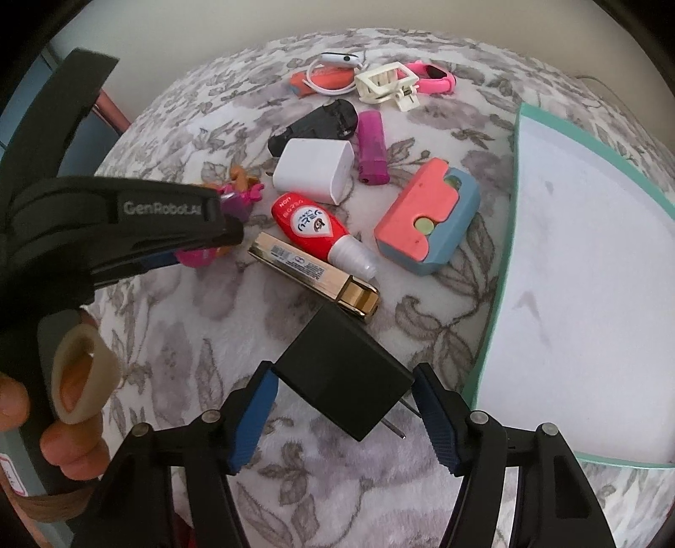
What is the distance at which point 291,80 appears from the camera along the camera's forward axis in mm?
203

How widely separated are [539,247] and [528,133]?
117 mm

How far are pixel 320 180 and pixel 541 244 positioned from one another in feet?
0.47

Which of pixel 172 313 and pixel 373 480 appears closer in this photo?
pixel 373 480

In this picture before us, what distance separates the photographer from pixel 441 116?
17.0 cm

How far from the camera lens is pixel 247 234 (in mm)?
173

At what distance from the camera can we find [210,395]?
145 millimetres

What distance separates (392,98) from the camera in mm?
188

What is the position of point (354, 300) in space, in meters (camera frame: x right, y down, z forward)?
(0.006, 0.002, 0.129)

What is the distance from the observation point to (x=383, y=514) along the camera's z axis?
10.5 cm

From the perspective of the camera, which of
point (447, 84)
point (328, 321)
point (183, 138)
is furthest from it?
point (183, 138)

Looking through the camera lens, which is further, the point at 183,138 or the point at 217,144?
the point at 183,138

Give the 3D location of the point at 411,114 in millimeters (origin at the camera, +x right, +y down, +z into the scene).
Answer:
(60, -157, 177)

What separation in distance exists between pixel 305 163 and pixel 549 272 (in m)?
0.16

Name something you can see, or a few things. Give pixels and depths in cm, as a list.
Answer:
- black plug charger (338, 354): 10.1 cm

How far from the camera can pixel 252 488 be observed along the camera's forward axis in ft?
0.40

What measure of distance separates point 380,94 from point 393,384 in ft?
0.72

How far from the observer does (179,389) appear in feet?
0.50
